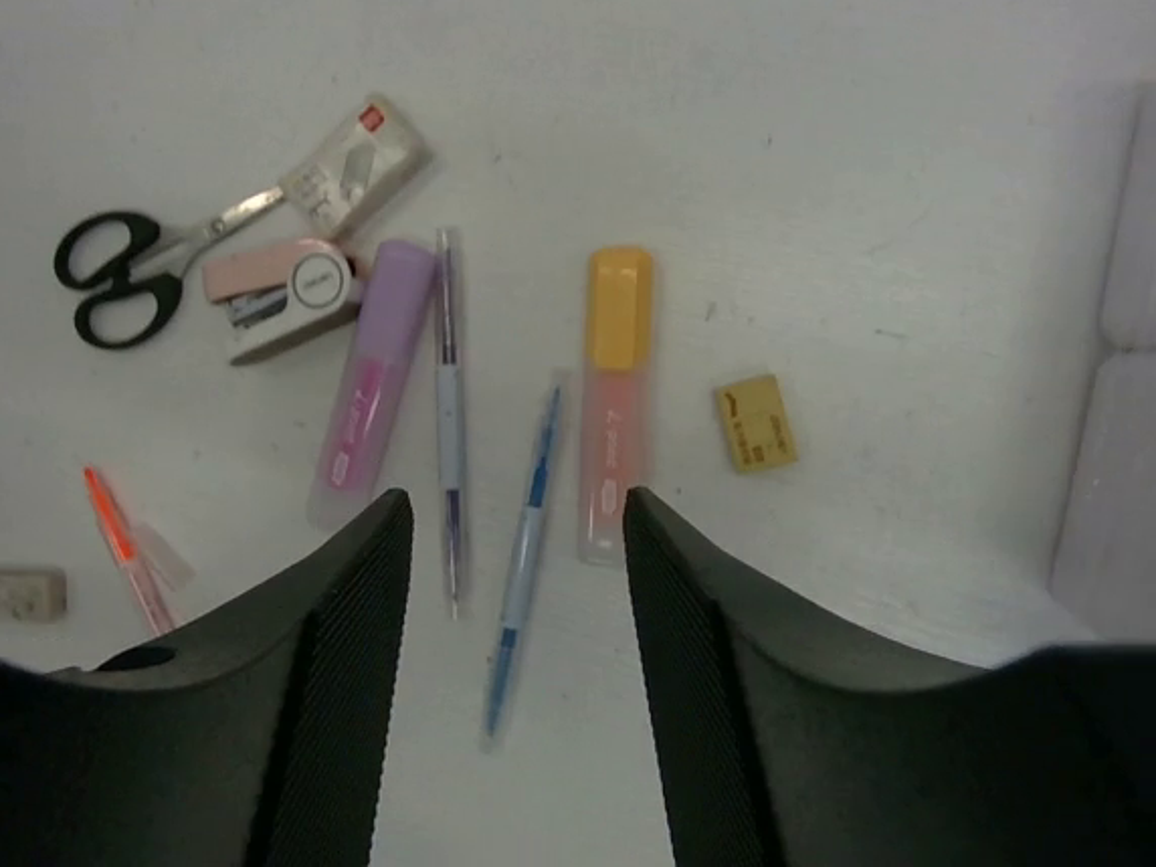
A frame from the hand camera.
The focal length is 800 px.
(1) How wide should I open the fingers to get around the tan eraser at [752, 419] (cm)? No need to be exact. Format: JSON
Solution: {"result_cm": 2}
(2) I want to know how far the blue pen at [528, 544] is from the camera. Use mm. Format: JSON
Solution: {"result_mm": 307}
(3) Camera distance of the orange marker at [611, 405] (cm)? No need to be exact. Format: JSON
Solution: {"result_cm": 29}
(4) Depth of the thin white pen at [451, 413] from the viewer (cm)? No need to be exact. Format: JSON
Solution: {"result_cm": 31}
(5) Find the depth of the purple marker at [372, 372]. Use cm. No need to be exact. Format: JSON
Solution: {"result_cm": 30}
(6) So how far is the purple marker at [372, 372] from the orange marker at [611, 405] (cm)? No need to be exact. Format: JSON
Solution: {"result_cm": 9}
